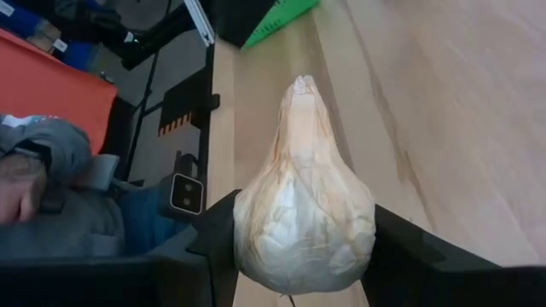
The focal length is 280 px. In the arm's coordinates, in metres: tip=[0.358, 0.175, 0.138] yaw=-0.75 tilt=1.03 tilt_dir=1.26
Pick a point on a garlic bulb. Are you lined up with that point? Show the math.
Garlic bulb: pixel (304, 239)
Spot straight below the gripper: (300, 202)
Error right in the image ≈ 0.015 m
Error up in the image ≈ -0.022 m
Image right, in the arm's axes = (cos(yaw), sin(yaw)) = (cos(-0.75), sin(-0.75)) = (0.732, -0.682)
Image up, in the arm's axes = (-sin(yaw), cos(yaw)) = (0.682, 0.732)
Move = error right × image right + error up × image up = 0.015 × (0.732, -0.682) + (-0.022) × (0.682, 0.732) = (-0.004, -0.026) m
Target = tip + move = (0.358, 0.175) + (-0.004, -0.026) = (0.354, 0.149) m
Distance to move = √((-0.004)² + (-0.026)²) = 0.026 m
Lined up (within 0.02 m)? 0.026 ≥ 0.02, so no
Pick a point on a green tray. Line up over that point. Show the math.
Green tray: pixel (279, 14)
Spot straight below the gripper: (300, 202)
Error right in the image ≈ -0.079 m
Error up in the image ≈ 0.331 m
Image right, in the arm's axes = (cos(yaw), sin(yaw)) = (cos(-0.75), sin(-0.75)) = (0.732, -0.682)
Image up, in the arm's axes = (-sin(yaw), cos(yaw)) = (0.682, 0.732)
Move = error right × image right + error up × image up = -0.079 × (0.732, -0.682) + 0.331 × (0.682, 0.732) = (0.168, 0.296) m
Target = tip + move = (0.358, 0.175) + (0.168, 0.296) = (0.526, 0.471) m
Distance to move = √(0.168² + 0.296²) = 0.340 m
Lined up before moving (within 0.02 m)? 0.340 ≥ 0.02, so no
